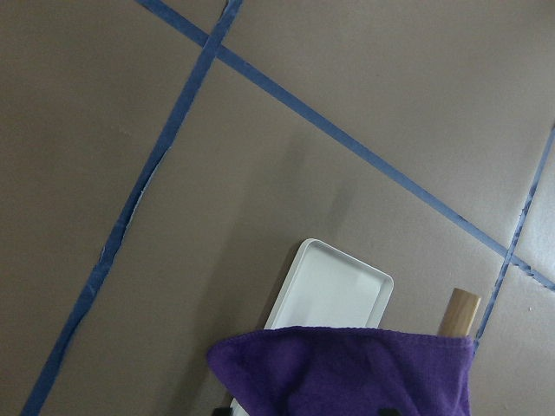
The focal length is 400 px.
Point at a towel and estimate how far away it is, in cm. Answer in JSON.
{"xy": [432, 363], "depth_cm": 21.8}
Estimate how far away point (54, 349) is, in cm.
25.2
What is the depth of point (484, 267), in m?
0.449
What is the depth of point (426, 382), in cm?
21.5
